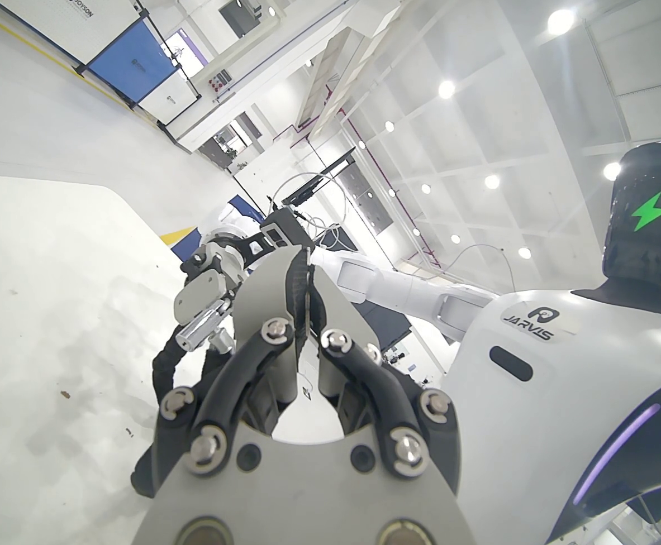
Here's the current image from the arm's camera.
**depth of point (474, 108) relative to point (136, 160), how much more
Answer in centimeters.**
103 centimeters.

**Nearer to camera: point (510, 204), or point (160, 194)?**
Point (160, 194).

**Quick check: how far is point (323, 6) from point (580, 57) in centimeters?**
362 centimeters.

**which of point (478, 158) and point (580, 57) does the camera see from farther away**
Point (478, 158).

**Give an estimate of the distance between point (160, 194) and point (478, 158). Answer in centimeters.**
461 centimeters.

